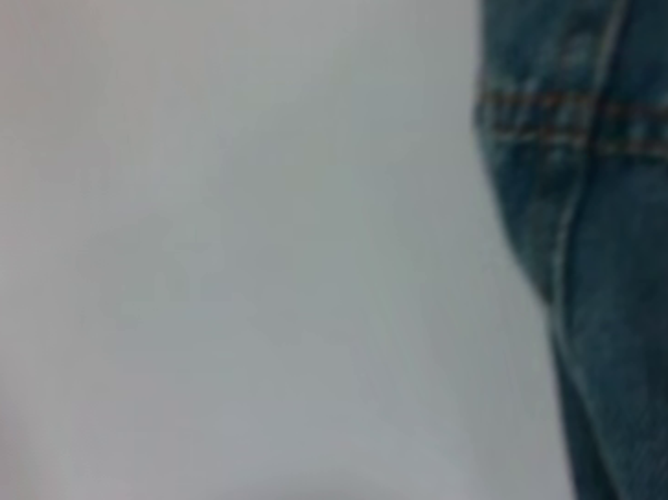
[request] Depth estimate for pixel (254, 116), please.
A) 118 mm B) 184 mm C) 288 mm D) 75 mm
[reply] C
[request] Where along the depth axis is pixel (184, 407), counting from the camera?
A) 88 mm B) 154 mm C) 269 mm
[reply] C
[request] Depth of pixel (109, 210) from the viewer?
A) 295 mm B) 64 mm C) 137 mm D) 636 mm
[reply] A
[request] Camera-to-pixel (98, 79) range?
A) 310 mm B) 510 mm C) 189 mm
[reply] A
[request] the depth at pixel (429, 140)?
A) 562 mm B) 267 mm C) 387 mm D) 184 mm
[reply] B
